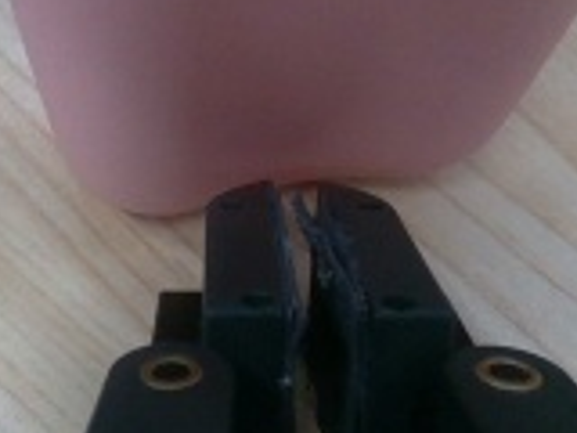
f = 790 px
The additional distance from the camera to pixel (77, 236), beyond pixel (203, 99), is 2.6 cm.
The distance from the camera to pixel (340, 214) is 9.2 cm.
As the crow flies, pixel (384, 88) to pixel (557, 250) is 4.3 cm.
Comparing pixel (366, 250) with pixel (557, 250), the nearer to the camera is pixel (366, 250).
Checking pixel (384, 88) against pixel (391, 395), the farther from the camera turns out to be pixel (384, 88).
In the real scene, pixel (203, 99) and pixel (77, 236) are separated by 3.8 cm, point to point.
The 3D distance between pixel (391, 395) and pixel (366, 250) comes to 1.6 cm.
